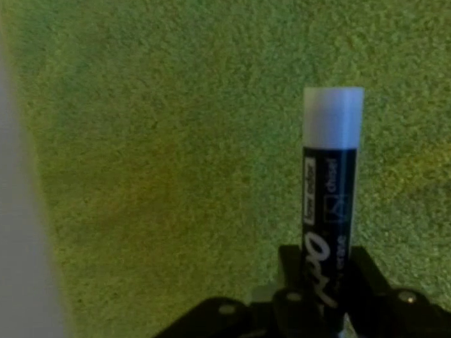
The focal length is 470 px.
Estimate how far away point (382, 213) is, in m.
0.192
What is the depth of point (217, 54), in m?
0.204
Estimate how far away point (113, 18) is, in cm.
21.9
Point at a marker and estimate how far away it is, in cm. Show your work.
Pixel: (331, 125)
Endpoints: (302, 207), (352, 209)
Size in pixels = sqrt((352 - 302)**2 + (209 - 207)**2) = 50 px
Actual size ~ 1.6 cm
Depth = focal length * actual size / size in pixels = 470 * 1.6 / 50 = 15.0 cm
